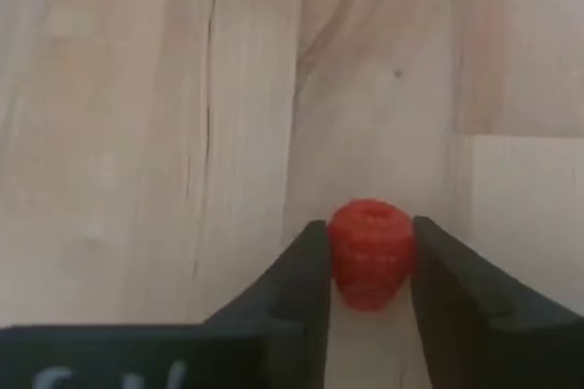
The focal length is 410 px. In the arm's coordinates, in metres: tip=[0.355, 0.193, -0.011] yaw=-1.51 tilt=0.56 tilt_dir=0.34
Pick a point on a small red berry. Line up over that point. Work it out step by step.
Small red berry: pixel (371, 248)
Going straight down, the gripper lands at: (371, 233)
Gap right in the picture ~ 0.002 m
Gap up in the picture ~ -0.003 m
Picture right, in the arm's axes = (cos(yaw), sin(yaw)) = (cos(-1.51), sin(-1.51)) = (0.061, -0.998)
Picture up, in the arm's axes = (-sin(yaw), cos(yaw)) = (0.998, 0.061)
Move = gap right * picture right + gap up * picture up = 0.002 * (0.061, -0.998) + (-0.003) * (0.998, 0.061) = (-0.003, -0.002) m
Target = tip + move = (0.355, 0.193) + (-0.003, -0.002) = (0.352, 0.191) m
Distance to move = sqrt((-0.003)**2 + (-0.002)**2) = 0.004 m
Lined up before the move (within 0.02 m)? 0.004 < 0.02, so yes
